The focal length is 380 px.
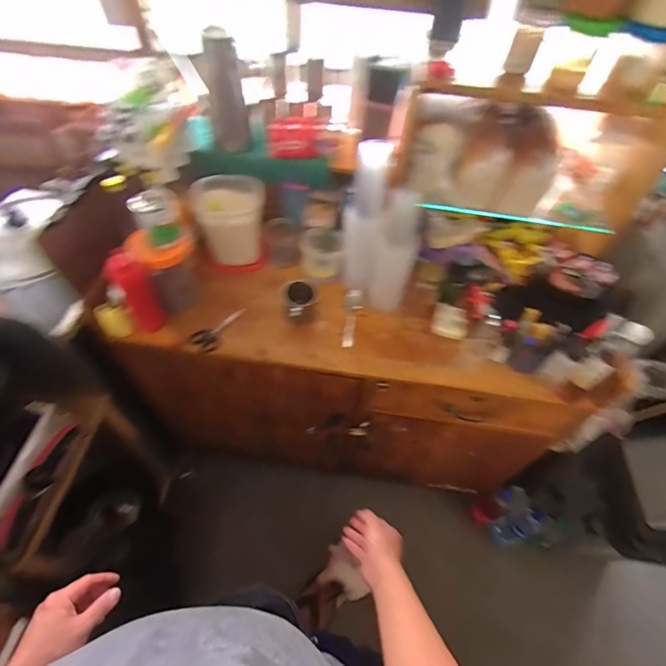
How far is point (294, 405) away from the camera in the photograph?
1.00 metres

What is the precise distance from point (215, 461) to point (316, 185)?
2.844ft

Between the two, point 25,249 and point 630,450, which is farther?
point 630,450

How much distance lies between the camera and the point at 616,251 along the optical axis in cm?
84.5

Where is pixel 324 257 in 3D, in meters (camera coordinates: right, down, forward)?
(-0.022, -0.195, 0.975)

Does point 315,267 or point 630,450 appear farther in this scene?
point 630,450

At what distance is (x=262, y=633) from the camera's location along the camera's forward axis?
0.39m

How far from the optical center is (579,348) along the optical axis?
0.75 meters

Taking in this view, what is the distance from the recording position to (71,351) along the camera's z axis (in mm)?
848

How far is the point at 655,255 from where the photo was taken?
0.77m

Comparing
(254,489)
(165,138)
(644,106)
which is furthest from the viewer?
(254,489)

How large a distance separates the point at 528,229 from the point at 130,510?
1.51 metres

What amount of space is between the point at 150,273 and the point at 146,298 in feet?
0.23

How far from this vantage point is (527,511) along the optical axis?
127.9 cm

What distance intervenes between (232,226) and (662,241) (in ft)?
3.11

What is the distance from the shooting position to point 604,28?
1.985ft

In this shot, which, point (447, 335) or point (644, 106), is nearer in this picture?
point (644, 106)

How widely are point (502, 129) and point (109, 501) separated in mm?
1576

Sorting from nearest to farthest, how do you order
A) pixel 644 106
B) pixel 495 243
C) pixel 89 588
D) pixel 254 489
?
pixel 89 588 → pixel 644 106 → pixel 495 243 → pixel 254 489

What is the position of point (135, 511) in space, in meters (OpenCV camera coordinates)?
(-0.676, 0.612, 1.299)

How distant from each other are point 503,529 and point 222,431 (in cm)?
101.2

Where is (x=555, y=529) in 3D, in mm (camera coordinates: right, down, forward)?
(715, 632, 1218)

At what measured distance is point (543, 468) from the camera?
1259 millimetres
